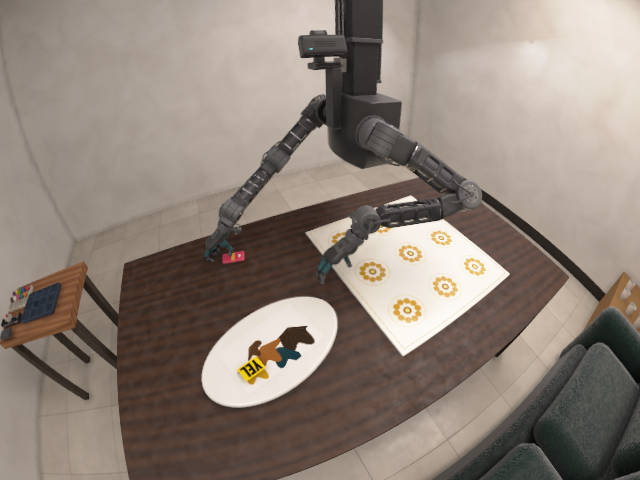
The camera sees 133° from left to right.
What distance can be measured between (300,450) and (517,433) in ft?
3.410

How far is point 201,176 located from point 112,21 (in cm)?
194.4

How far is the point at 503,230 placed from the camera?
47.69 inches

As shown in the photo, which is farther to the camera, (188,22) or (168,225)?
(168,225)

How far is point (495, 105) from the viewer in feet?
7.104

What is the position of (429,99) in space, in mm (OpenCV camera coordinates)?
(1382, -1773, 2977)

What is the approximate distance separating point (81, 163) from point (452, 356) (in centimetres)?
333.6

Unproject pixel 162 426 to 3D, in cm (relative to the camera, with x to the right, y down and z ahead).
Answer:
(-46.3, 54.8, 58.5)

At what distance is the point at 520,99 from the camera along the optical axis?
1.872 metres

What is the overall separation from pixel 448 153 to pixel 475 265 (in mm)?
2505

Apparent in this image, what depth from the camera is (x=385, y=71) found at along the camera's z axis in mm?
2870

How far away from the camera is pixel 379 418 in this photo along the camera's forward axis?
24.84 inches

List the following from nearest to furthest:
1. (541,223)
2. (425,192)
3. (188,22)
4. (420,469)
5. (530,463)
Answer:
(530,463) → (420,469) → (425,192) → (188,22) → (541,223)

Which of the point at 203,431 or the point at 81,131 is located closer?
the point at 203,431

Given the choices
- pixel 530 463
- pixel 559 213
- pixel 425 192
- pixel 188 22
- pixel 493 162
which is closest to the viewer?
pixel 530 463

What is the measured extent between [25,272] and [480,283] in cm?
320.7

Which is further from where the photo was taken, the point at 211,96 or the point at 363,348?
the point at 211,96

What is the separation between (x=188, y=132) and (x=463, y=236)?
2.590 meters

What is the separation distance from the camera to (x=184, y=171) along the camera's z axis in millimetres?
2647

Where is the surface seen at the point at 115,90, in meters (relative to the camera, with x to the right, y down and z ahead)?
(-1.910, -1.396, 1.802)

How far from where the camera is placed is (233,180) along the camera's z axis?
298.0 centimetres

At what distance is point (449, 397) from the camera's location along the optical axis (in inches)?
50.22

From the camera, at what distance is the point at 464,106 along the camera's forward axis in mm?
2537
